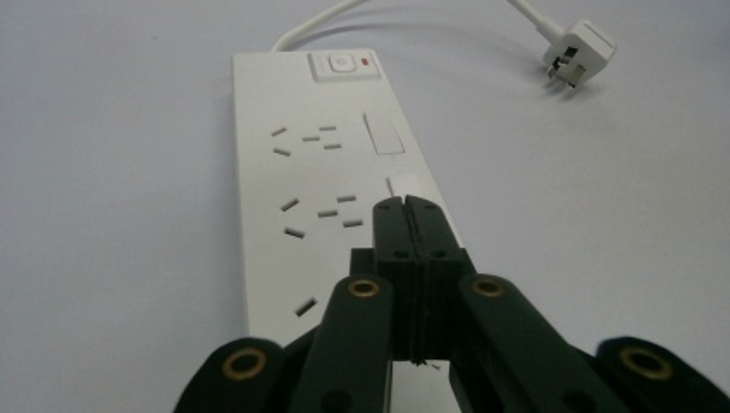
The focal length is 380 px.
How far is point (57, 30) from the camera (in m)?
0.249
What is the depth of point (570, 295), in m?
0.168
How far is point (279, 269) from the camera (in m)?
0.134
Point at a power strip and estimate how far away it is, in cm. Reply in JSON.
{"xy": [331, 159], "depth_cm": 17.0}
